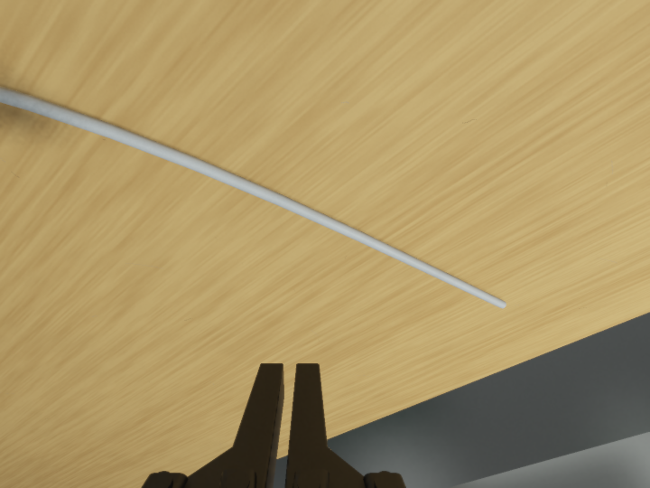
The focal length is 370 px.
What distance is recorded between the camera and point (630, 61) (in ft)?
0.603

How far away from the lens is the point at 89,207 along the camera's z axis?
21.5 cm

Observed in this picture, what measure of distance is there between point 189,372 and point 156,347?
0.051 metres

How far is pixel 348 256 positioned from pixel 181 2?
173 mm

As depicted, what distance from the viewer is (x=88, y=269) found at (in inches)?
9.83

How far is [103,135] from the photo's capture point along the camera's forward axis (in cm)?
17.9

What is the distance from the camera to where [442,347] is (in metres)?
0.367

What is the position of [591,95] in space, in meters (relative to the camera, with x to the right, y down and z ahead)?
(0.140, -0.078, 0.195)

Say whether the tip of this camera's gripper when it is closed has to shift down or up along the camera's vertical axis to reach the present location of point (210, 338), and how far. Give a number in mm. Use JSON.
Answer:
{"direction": "down", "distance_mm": 40}

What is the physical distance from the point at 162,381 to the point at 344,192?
0.277 meters

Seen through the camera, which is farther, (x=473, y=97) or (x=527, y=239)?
(x=527, y=239)

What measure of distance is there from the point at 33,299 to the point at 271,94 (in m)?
0.231

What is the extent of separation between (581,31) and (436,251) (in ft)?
0.483

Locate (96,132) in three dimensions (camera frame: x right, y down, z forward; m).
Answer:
(-0.110, -0.053, 0.178)

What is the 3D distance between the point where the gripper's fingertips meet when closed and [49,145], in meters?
0.174

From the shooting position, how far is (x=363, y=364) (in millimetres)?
377

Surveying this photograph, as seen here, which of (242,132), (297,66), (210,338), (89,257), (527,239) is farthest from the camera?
(210,338)

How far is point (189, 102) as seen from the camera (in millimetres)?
179

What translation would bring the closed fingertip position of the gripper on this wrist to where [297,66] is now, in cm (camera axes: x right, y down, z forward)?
(-0.2, -12.3, 6.0)

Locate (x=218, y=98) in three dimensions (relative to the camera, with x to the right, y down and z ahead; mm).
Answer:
(-52, -70, 179)

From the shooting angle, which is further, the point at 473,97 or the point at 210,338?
the point at 210,338

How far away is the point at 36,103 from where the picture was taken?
0.167 meters

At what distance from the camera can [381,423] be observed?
257.7 cm

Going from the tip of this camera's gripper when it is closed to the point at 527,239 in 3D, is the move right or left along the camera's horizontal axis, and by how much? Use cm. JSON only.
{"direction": "right", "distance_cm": 15.7}

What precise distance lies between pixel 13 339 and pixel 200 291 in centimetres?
16.2

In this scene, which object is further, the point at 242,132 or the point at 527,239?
the point at 527,239

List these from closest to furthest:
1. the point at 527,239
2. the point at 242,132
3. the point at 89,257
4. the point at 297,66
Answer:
the point at 297,66
the point at 242,132
the point at 89,257
the point at 527,239
